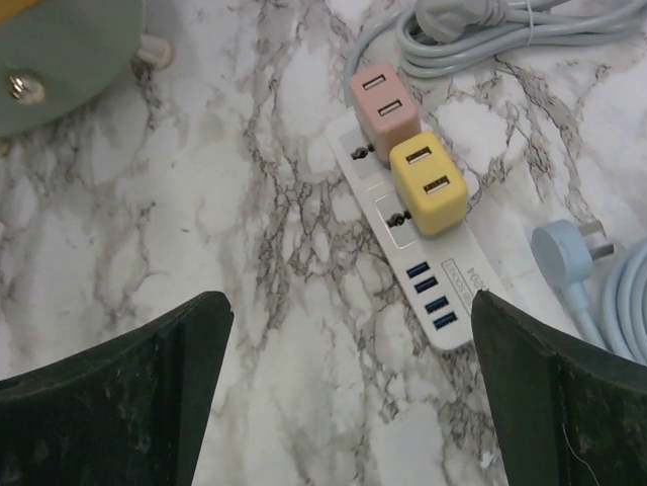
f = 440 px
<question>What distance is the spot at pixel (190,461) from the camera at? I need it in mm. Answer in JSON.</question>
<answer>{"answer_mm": 121}</answer>
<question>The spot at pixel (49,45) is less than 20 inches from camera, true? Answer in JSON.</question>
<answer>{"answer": true}</answer>
